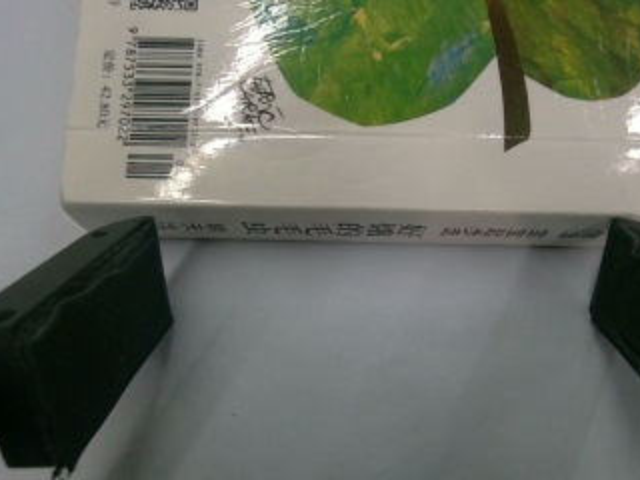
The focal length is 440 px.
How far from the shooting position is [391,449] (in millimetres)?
83

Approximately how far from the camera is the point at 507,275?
0.311ft

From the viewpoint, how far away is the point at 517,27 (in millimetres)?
85

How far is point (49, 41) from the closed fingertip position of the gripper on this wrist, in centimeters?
11.4

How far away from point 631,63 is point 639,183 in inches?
1.16

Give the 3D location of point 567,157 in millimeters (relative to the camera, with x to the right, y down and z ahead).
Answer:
(48, -16, 81)

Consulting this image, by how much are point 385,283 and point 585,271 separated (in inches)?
1.80

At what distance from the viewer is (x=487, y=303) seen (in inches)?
3.65

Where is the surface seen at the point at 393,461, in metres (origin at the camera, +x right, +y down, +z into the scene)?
(0.014, 0.043, 0.082)

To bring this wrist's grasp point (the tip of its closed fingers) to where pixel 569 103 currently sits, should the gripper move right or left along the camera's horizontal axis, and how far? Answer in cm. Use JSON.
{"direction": "right", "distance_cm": 3.3}

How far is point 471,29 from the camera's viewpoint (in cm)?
8.4

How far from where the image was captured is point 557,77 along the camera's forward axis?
0.09m

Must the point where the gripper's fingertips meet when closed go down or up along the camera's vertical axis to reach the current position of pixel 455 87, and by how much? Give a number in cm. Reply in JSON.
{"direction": "up", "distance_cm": 3.3}

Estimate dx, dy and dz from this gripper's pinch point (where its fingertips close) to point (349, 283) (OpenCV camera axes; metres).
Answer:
(-0.012, 0.008, -0.014)

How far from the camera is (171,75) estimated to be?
0.309 feet

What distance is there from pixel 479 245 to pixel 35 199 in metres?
0.11

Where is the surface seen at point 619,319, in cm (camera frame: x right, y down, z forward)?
(5.4, 1.4, 7.4)

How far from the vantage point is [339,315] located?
3.69 inches

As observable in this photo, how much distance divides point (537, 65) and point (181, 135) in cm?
7.6

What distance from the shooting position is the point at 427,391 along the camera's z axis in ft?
0.28

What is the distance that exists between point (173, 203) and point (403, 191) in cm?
4.6

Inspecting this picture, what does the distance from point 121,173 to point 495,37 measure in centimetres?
7.8
